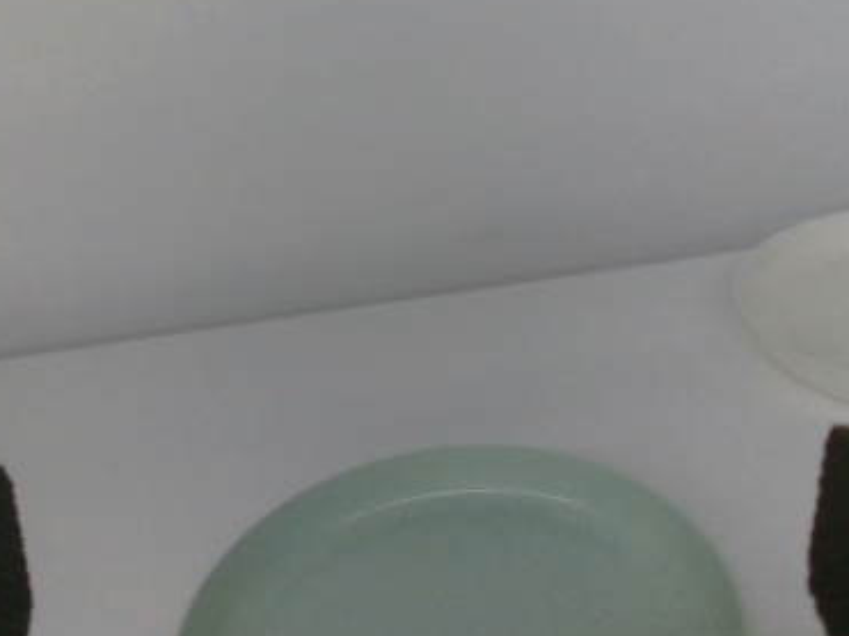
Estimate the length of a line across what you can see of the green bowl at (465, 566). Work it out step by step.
Actual span ≈ 18.2 cm
Edges: (220, 563), (721, 563)
Span in pixels = 721 − 220 = 501 px
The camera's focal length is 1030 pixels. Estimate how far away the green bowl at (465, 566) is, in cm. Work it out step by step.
Depth = focal length × actual span ÷ span in pixels = 1030 × 18.2 ÷ 501 = 37.4 cm
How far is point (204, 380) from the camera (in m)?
0.549
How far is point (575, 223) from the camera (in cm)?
63.3
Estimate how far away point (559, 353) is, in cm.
53.0
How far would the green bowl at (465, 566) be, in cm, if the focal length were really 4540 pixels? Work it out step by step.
Depth = focal length × actual span ÷ span in pixels = 4540 × 18.2 ÷ 501 = 164.9 cm
